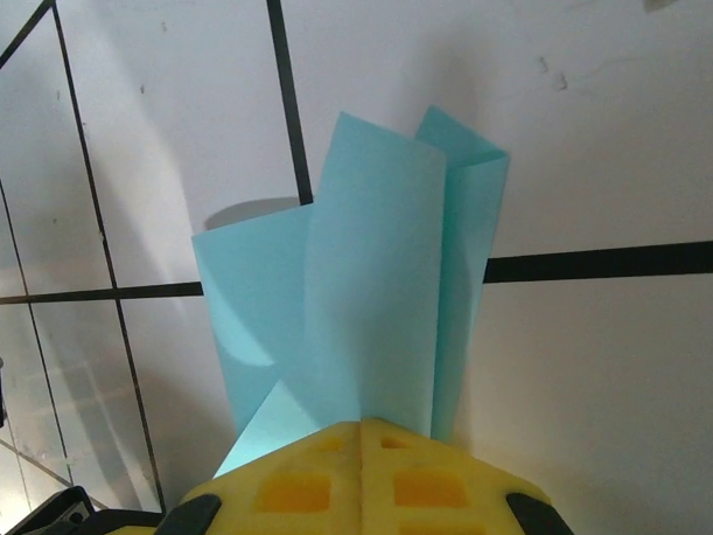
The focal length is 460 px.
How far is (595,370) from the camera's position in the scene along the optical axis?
0.067 m

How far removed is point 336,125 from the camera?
0.288 feet

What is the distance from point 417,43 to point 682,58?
37 millimetres

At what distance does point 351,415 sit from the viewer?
93mm

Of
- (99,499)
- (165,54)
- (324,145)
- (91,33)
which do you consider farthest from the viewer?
(99,499)

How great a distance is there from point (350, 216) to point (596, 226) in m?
0.040

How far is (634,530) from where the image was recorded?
67 mm

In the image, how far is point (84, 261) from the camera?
0.172 m

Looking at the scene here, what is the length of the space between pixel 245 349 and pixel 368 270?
0.047 m

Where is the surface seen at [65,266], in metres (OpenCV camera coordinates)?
(-0.118, 0.000, 0.185)

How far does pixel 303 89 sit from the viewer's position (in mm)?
92

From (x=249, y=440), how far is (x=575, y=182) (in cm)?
10.1

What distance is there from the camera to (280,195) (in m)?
0.101

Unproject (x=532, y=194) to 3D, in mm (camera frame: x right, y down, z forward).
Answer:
(26, -11, 68)

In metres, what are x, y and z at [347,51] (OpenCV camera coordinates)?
(-0.002, -0.039, 0.084)

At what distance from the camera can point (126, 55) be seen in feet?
0.425

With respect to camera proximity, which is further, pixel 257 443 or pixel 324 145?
pixel 257 443

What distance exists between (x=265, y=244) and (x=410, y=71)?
0.047 m

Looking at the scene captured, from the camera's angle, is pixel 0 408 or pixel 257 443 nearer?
pixel 257 443

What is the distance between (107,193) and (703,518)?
6.57 inches

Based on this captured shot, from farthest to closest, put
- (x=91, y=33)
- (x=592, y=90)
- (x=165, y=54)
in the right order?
(x=91, y=33)
(x=165, y=54)
(x=592, y=90)

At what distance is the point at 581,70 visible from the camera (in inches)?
2.43

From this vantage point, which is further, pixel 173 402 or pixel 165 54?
pixel 173 402
